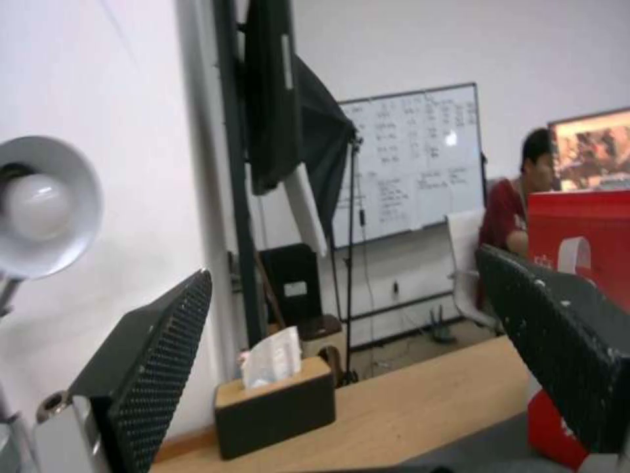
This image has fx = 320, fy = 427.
**Question:** Depth comparison between the point at [226, 87] and the point at [363, 54]: which is farther?
**Answer:** the point at [363, 54]

**Question:** Camera distance of the point at [134, 196]?
**Answer:** 0.60 metres

**Question:** For the point at [621, 52] and the point at [121, 388], whose distance to the camera is larger?
**Answer:** the point at [621, 52]

**Question:** How far does the point at [488, 179] lie from the point of view of this shot?
**Answer:** 2.85 metres

**Question:** The point at [426, 50] is how far from the camera?
**Answer:** 2.68 metres

